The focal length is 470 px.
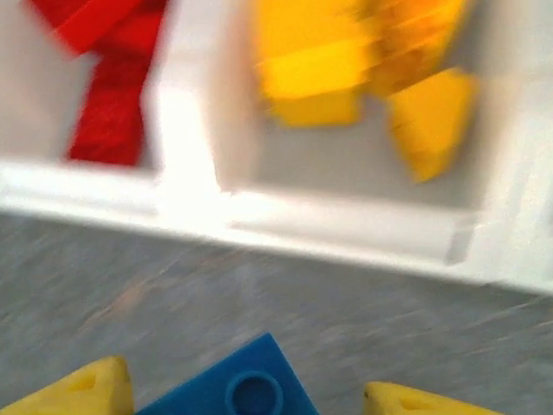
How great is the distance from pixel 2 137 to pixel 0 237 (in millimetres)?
62

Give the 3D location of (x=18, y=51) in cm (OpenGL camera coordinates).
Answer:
(-13.0, 7.8, -23.2)

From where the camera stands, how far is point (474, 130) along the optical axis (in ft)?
0.646

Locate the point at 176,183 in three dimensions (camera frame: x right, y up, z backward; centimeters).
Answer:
(-4.0, 1.0, -18.6)

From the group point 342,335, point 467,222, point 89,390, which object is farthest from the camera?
point 342,335

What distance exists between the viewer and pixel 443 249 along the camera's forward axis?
17.2cm

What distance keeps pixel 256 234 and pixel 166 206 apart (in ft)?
0.133

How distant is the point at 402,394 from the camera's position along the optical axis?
3.16 inches

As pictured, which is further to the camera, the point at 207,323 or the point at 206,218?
the point at 207,323

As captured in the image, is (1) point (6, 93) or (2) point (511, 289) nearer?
(2) point (511, 289)

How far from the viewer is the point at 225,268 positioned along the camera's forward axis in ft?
0.741

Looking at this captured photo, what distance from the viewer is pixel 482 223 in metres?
0.160

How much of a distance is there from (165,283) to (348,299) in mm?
90

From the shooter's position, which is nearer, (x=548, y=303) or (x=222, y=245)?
(x=548, y=303)

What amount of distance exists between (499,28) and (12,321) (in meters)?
0.268

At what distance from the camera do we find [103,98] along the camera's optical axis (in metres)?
0.245

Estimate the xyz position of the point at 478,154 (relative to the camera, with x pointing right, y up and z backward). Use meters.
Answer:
(0.080, 0.021, -0.188)

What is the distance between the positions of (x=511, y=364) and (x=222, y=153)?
14.6cm

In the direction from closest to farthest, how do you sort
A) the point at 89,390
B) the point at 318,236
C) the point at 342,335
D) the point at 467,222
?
the point at 89,390 → the point at 467,222 → the point at 318,236 → the point at 342,335

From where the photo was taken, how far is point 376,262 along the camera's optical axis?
0.184m

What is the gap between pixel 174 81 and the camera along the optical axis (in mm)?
166

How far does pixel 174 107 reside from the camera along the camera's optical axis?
0.546 feet

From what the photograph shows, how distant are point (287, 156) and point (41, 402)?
176mm
